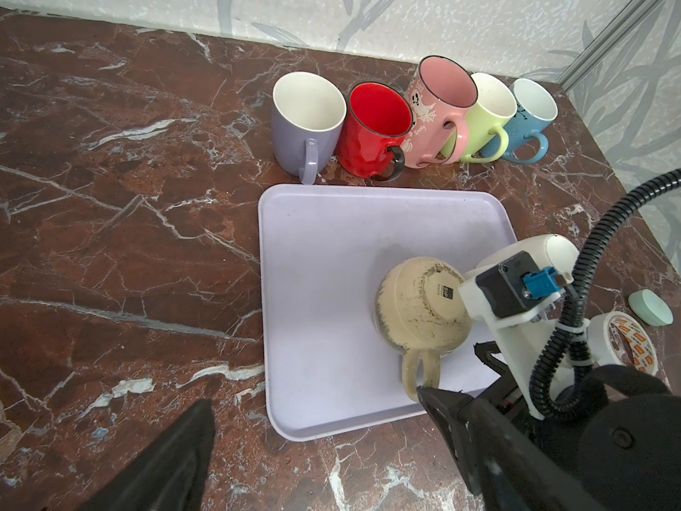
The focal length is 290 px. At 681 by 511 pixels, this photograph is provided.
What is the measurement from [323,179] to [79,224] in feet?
0.904

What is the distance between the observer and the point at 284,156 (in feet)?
1.203

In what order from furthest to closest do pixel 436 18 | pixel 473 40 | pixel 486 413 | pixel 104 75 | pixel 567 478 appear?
pixel 473 40 > pixel 436 18 > pixel 104 75 > pixel 486 413 > pixel 567 478

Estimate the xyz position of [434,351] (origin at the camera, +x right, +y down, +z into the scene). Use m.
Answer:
(0.093, 0.088, 0.281)

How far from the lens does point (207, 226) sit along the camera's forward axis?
1.104ft

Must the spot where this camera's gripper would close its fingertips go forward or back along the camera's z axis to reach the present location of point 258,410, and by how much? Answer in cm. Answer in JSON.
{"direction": "forward", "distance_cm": 18.6}

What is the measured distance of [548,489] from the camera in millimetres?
60

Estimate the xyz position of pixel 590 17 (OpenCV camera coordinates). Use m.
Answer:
(0.539, -0.479, 0.606)

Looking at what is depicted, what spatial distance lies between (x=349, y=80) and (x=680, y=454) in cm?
54.2

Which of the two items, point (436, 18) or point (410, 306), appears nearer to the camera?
point (410, 306)

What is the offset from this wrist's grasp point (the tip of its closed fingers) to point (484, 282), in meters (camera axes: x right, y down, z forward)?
(0.097, -0.034, 0.099)

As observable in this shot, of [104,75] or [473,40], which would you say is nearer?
[104,75]

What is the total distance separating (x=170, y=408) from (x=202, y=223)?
18.0cm

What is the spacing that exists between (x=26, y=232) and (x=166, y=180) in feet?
0.437

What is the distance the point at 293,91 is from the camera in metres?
0.352

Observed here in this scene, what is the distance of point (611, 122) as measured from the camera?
25.94 inches

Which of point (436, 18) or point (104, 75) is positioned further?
point (436, 18)

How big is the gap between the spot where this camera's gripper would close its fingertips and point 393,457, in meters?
0.251

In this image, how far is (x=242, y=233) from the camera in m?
0.344

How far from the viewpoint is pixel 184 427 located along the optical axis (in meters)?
0.080

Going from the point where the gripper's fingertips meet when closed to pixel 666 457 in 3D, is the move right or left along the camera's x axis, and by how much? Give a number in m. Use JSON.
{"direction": "right", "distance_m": 0.108}

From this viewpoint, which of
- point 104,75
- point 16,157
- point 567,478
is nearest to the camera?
point 567,478

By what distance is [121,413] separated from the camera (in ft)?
0.833

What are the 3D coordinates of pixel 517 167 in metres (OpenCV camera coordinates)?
(0.333, -0.153, 0.531)

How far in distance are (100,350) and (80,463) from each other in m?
0.082

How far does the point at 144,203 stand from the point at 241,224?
0.352 feet

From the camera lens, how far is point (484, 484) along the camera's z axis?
0.278 feet
